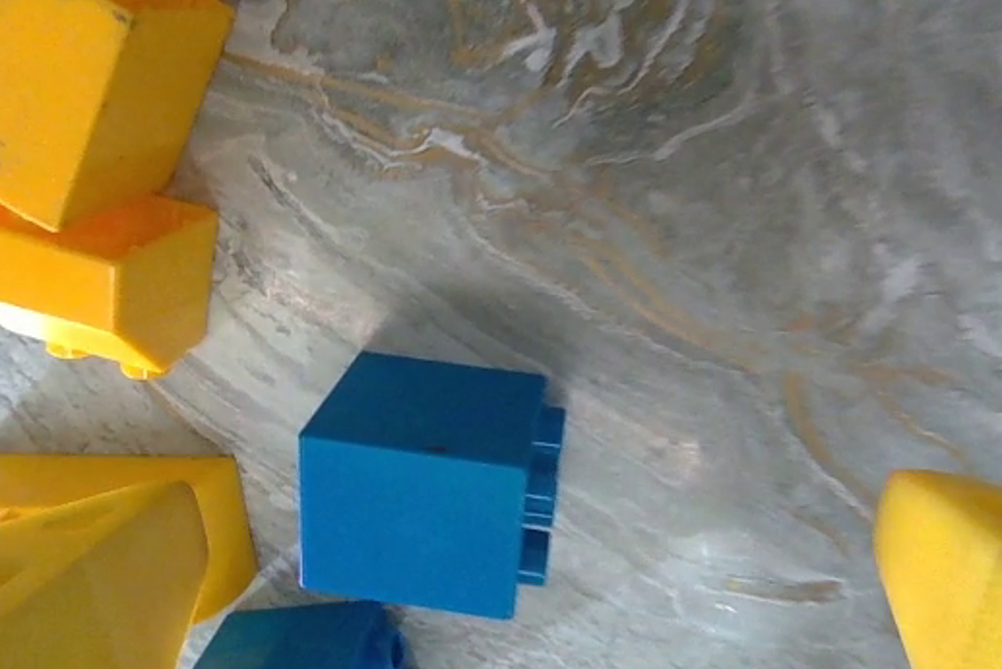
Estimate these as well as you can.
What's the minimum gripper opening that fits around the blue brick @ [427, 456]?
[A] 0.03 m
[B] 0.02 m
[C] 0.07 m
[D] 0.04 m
D

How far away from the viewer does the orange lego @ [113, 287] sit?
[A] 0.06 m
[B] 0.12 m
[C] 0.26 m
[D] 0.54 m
B

